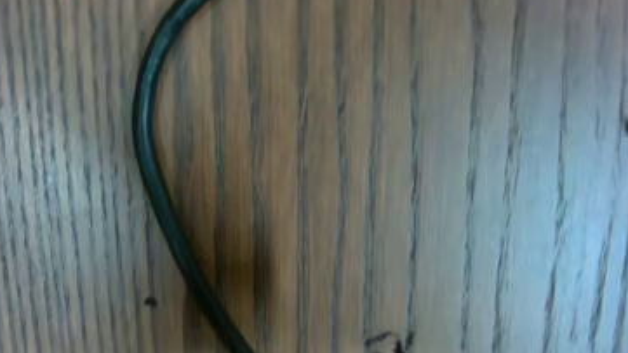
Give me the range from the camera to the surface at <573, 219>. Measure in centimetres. around 13.3 centimetres
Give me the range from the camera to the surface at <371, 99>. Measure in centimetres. around 12.3 centimetres
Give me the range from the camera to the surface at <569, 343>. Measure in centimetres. around 13.8 centimetres
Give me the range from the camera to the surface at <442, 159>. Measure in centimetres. around 12.7 centimetres
